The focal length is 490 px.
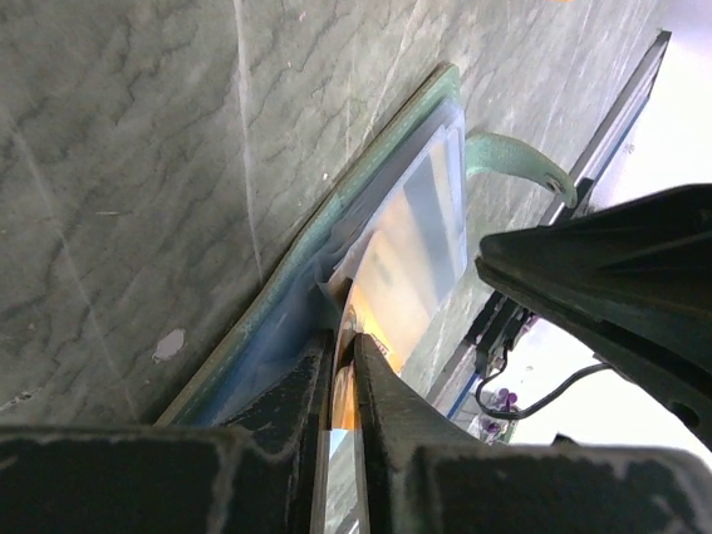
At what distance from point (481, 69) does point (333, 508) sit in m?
0.219

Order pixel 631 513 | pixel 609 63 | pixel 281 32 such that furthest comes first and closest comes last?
pixel 609 63 > pixel 281 32 > pixel 631 513

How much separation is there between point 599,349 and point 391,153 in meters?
0.093

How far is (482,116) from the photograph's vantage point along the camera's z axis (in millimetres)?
194

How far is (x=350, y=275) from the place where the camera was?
0.133m

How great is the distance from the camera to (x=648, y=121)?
0.593m

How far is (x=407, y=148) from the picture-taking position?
14.2 cm

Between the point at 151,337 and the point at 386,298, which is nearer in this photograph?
the point at 151,337

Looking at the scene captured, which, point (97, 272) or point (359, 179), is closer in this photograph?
point (97, 272)

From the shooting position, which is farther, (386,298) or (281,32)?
(386,298)

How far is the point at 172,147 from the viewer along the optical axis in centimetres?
8.6

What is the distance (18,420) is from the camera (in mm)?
83

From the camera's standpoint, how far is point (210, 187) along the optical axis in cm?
9.7

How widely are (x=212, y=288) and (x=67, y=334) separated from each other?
32mm

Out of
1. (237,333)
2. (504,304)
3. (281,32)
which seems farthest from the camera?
(504,304)

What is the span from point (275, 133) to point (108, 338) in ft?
0.175

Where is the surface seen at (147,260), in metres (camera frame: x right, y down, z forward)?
(-0.039, -0.001, 0.091)

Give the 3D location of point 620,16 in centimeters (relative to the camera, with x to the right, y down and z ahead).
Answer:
(16.6, -15.7, 31.1)

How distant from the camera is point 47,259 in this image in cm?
7.6

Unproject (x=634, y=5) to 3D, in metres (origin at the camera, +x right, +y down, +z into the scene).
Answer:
(0.185, -0.174, 0.330)

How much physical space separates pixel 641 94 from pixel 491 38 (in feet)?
1.419

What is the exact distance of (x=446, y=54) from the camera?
0.494 ft
